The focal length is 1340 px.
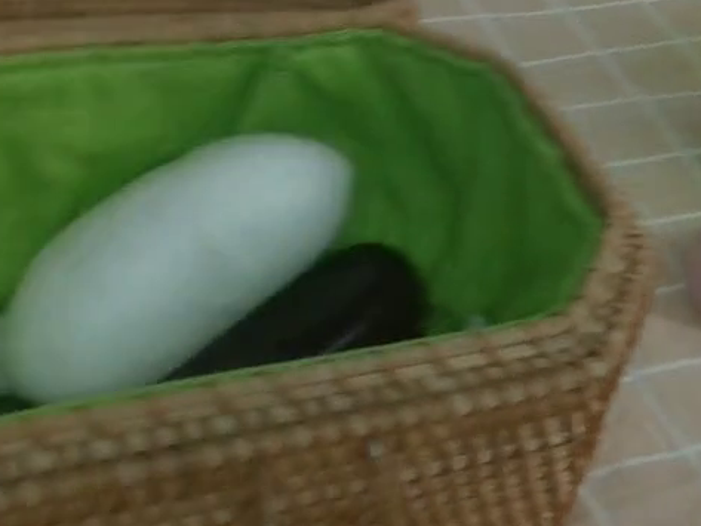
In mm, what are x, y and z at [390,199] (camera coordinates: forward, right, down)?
(474, 14, -22)

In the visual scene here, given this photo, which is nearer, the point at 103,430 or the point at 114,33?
the point at 103,430

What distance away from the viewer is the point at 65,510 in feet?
1.003

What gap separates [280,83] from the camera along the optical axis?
444 mm

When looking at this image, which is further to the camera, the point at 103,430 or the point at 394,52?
the point at 394,52

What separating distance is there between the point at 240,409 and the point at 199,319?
0.343 feet

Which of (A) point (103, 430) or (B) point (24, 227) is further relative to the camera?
(B) point (24, 227)

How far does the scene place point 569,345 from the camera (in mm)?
350

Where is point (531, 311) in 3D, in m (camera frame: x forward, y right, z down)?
(0.424, 0.058, 0.016)

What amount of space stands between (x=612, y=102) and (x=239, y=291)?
0.299 m

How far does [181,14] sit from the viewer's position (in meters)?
0.632

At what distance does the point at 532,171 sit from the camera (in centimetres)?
42.3

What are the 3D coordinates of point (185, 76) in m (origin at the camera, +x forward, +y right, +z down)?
(0.432, -0.051, -0.058)

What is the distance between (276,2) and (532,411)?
0.334m

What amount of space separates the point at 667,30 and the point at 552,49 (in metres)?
0.073

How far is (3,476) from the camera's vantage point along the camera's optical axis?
0.298 meters

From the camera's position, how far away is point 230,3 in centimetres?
63.4

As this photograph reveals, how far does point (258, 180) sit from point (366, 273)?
0.163ft

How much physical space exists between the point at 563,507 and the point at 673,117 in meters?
0.313

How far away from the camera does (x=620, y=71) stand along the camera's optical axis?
68.2 centimetres

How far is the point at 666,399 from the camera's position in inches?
20.30
